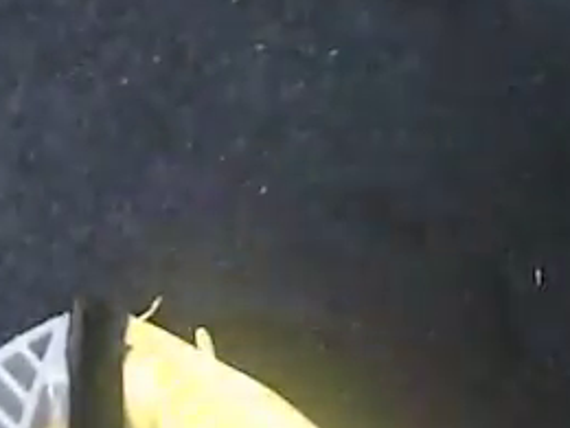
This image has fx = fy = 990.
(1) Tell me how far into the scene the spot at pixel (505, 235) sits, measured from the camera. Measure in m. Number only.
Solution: 0.137
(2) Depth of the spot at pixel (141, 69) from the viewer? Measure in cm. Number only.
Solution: 12.3
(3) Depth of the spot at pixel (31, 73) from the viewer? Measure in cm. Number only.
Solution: 11.9
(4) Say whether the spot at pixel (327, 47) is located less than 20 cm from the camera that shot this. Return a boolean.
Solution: true
